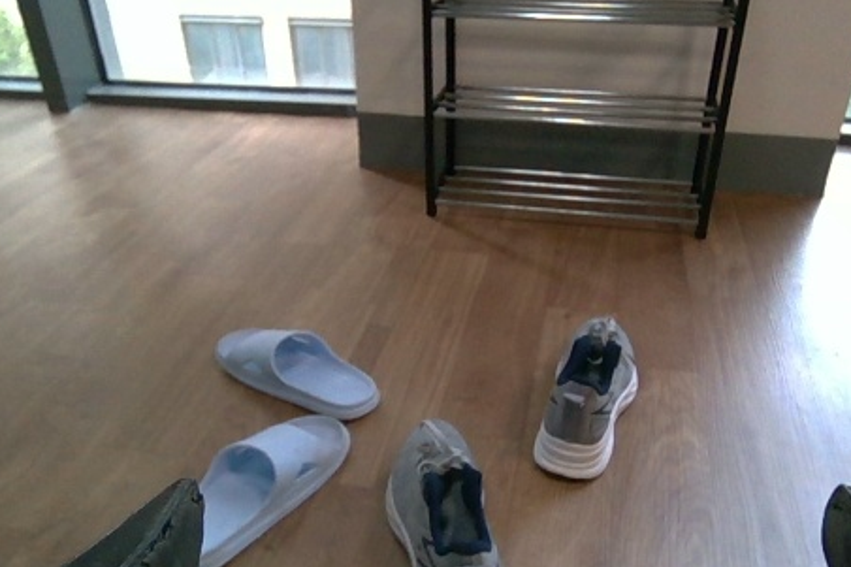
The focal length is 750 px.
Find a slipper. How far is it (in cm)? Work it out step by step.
Location: (260, 477)
Edges: (229, 446), (284, 515)
Apparent span = √((284 − 229)² + (515 − 446)²) = 88 px
Real span ≈ 9.4 cm
Distance from the camera = focal length × real span / apparent span = 750 × 9.4 / 88 = 80.1 cm
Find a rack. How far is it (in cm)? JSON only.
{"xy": [712, 102], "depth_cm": 134.9}
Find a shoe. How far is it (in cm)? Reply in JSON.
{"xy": [433, 496], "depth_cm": 66.7}
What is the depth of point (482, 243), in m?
1.298
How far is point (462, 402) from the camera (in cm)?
92.4
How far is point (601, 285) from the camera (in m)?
1.180
